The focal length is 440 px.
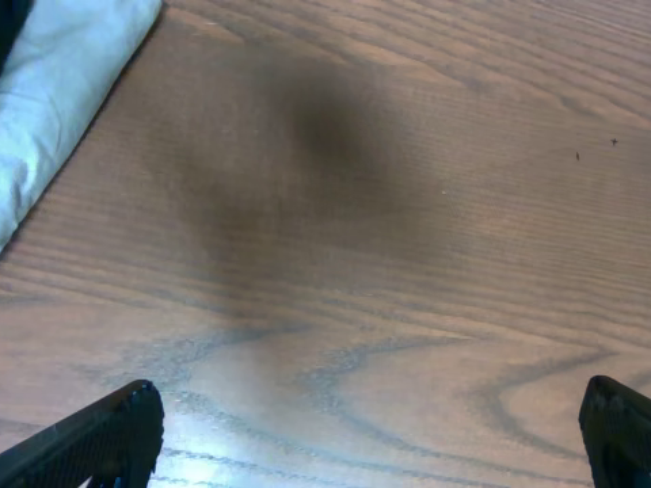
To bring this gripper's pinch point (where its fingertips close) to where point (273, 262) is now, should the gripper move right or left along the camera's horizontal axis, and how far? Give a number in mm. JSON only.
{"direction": "left", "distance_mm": 39}

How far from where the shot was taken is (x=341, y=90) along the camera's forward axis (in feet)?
1.000

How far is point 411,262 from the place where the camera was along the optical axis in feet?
0.948

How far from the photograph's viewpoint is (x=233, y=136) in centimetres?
28.9

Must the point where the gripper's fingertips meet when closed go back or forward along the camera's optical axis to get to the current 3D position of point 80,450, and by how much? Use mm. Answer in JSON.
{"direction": "back", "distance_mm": 22}

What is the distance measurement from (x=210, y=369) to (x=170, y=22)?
0.736 feet

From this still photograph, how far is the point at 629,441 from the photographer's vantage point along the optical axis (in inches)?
2.90

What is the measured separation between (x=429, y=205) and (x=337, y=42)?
5.22 inches

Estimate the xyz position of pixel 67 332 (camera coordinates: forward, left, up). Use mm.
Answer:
(256, 143, -49)

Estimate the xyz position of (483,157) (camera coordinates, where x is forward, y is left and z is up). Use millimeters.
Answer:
(310, -114, 62)

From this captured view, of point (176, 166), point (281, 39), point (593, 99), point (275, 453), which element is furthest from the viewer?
point (593, 99)

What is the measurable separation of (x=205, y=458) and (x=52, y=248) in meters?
0.148

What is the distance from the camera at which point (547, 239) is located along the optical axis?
0.305 metres

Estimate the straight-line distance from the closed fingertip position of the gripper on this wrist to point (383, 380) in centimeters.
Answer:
18.7

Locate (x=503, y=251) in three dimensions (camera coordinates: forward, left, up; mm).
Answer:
(299, -125, -5)

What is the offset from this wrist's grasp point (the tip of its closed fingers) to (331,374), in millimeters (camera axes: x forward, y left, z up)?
(175, 3, -46)

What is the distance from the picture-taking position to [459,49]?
324 millimetres

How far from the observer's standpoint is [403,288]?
0.285 metres

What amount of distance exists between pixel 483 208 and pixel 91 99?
0.835 feet

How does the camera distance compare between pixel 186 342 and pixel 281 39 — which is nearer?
pixel 186 342

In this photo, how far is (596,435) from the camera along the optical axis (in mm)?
85

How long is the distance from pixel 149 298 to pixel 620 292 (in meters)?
0.321

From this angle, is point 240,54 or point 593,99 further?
point 593,99

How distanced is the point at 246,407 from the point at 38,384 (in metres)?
0.111

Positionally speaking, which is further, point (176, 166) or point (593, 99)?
point (593, 99)

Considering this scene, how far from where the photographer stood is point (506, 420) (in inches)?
10.93

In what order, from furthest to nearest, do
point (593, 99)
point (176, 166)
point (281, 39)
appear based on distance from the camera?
point (593, 99) → point (281, 39) → point (176, 166)
